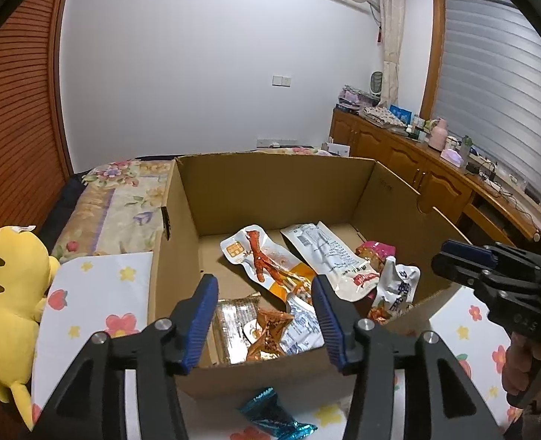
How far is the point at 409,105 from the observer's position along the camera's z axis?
155.0 cm

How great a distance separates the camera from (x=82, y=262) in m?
0.243

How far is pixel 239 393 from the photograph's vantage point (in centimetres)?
16.2

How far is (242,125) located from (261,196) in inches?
69.58

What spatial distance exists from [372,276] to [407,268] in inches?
1.73

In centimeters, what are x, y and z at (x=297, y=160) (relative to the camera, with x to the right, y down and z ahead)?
(3.7, -7.9, 29.7)

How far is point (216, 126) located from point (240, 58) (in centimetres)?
62.9

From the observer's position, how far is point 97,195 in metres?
0.742

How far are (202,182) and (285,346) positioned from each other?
21.1 centimetres

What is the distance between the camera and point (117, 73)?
1.199 m

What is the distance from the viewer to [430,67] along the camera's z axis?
1207 mm

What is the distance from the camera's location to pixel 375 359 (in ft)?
0.185

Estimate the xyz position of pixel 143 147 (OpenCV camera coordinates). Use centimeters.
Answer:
(-108.7, -62.2, 167.1)

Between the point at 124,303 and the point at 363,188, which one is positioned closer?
the point at 124,303

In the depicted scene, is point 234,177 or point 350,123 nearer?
point 234,177

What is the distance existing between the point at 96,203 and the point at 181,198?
2.407ft

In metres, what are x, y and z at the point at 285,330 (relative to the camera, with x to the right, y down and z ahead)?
(0.015, 0.103, 0.195)

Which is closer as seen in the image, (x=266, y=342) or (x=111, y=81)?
(x=266, y=342)

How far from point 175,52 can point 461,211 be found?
7.310 feet

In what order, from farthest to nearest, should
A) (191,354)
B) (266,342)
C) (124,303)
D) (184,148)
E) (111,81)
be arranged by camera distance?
(184,148)
(111,81)
(124,303)
(266,342)
(191,354)

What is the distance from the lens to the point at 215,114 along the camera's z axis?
1.737 meters

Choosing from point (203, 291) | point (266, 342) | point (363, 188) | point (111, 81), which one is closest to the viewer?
point (203, 291)

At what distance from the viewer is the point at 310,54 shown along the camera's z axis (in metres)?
1.617
